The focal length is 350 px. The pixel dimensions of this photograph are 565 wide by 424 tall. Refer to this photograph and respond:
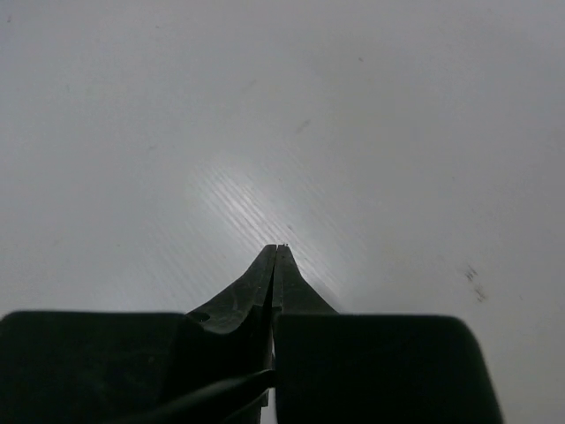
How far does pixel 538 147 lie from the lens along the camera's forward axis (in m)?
0.26

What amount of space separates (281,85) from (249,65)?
37mm

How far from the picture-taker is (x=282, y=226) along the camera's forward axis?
0.27m

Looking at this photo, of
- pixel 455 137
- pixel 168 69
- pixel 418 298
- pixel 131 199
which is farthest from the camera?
pixel 168 69

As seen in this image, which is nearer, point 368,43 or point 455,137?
point 455,137

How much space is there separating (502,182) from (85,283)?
1.089 ft

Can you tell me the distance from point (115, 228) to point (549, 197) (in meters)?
0.33

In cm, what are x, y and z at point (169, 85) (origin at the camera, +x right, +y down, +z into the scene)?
(-11.1, -11.4, 31.7)

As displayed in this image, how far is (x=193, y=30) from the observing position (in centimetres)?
33.0

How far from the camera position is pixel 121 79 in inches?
12.86

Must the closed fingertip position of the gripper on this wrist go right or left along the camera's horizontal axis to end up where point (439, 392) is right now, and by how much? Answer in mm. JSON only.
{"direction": "right", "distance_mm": 19}

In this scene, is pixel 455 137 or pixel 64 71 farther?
pixel 64 71

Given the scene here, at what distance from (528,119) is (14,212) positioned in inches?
17.12

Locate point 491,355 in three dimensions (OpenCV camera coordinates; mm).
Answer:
(131, 95, 224)

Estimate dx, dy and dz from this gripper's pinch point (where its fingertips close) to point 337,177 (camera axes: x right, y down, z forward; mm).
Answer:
(43, -44, 122)

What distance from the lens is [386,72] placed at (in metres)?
0.29

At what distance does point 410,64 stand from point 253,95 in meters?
0.14

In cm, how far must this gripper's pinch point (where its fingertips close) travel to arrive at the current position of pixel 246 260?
11.9

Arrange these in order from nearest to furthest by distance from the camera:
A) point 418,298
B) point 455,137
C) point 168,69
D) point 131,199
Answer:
point 418,298, point 455,137, point 131,199, point 168,69

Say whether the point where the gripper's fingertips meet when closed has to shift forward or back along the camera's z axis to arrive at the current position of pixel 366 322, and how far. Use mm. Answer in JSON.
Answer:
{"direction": "back", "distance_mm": 116}

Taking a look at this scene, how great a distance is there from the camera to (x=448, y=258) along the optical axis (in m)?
0.24

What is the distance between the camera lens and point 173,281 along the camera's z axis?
0.875ft

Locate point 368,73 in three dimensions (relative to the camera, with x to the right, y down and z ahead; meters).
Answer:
(0.066, -0.115, 0.292)

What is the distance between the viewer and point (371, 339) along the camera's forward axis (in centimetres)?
3.2

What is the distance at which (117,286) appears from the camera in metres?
0.27

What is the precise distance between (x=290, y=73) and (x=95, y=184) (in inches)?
7.70

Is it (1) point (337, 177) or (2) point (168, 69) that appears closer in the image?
(1) point (337, 177)
